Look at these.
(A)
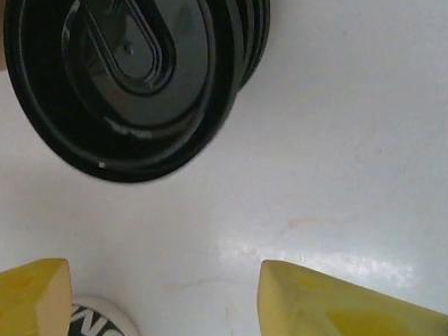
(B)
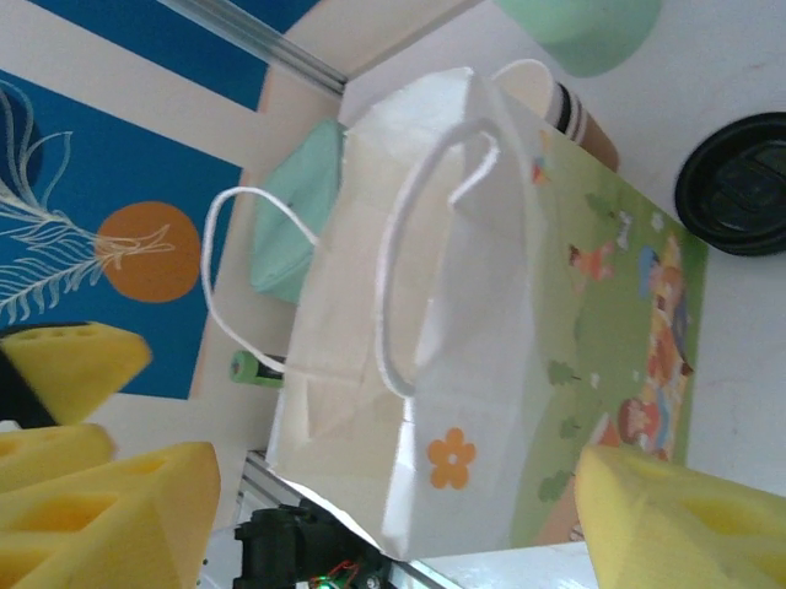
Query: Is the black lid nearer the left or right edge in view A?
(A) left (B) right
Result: (A)
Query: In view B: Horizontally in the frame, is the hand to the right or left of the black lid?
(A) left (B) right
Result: (A)
